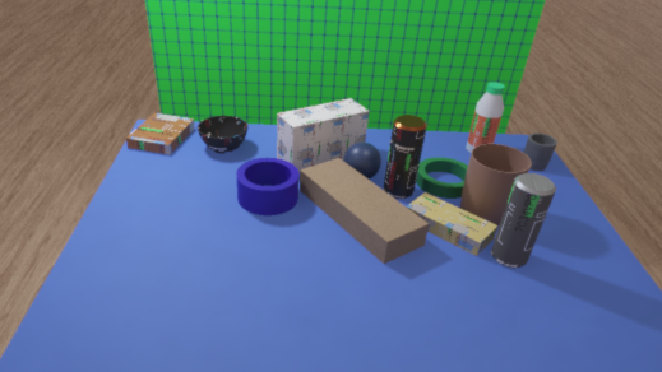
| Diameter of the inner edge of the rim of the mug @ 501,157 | 3.4 in |
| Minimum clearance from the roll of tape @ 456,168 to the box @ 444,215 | 1.5 in |
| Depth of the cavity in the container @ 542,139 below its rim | 2.1 in |
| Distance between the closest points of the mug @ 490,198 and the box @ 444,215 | 0.6 in |
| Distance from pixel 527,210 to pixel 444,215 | 5.5 in |
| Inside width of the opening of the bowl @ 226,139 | 3.5 in |
